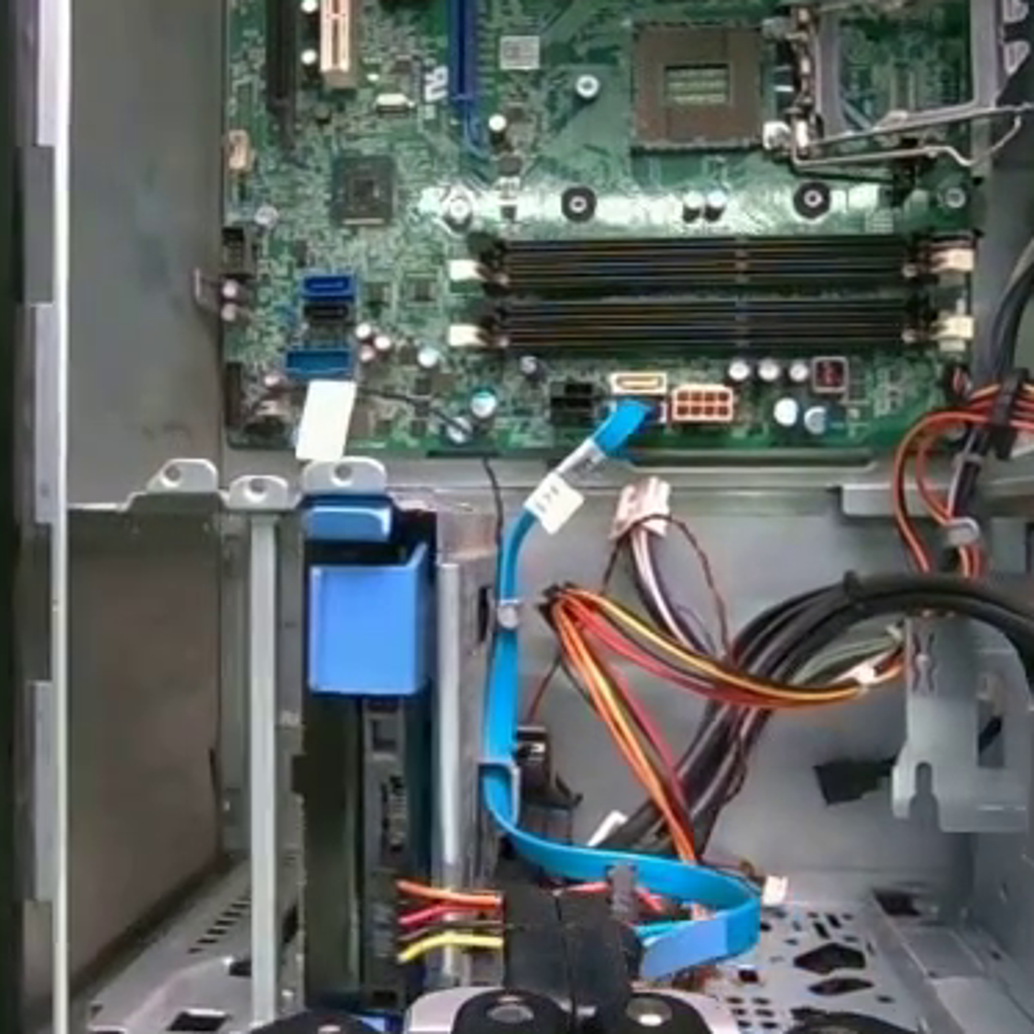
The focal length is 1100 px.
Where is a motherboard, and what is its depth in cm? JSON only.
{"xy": [609, 114], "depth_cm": 35.8}
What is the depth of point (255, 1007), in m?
0.23
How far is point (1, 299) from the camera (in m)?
0.21
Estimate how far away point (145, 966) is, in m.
0.26
